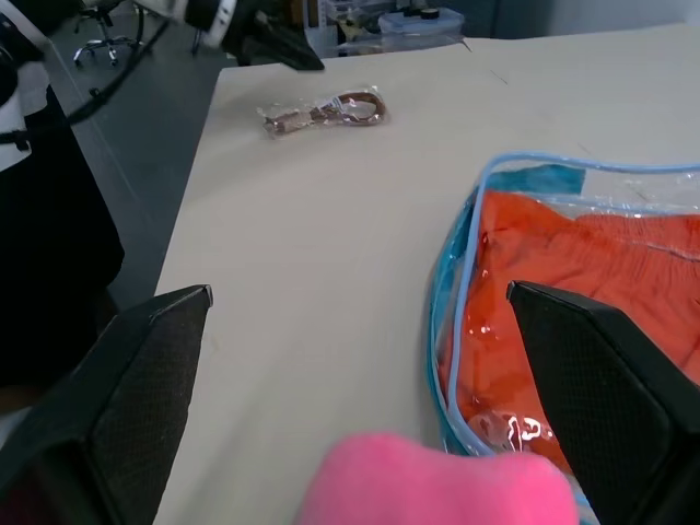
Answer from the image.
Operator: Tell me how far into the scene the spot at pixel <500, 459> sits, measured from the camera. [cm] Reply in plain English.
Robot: The distance from the camera to the spot at pixel <500, 459> is 14.8 cm.
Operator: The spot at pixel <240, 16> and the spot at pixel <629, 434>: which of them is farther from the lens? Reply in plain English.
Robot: When the spot at pixel <240, 16> and the spot at pixel <629, 434> are compared by camera distance, the farther is the spot at pixel <240, 16>.
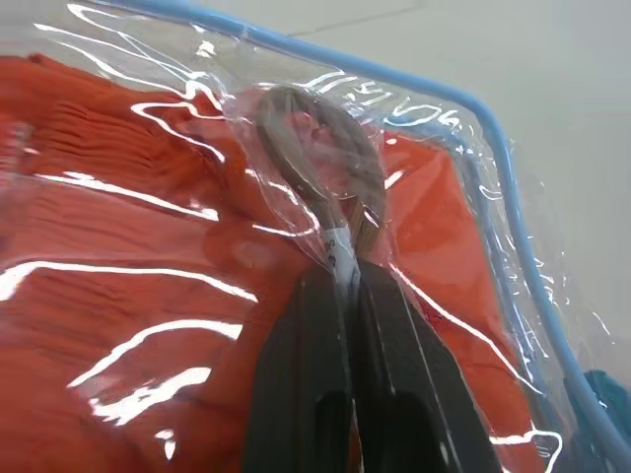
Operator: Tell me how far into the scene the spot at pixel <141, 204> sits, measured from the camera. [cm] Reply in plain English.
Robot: The distance from the camera to the spot at pixel <141, 204> is 9.9 cm.
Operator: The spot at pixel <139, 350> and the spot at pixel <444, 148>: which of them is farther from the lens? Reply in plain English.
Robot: When the spot at pixel <139, 350> and the spot at pixel <444, 148> are compared by camera distance, the farther is the spot at pixel <444, 148>.
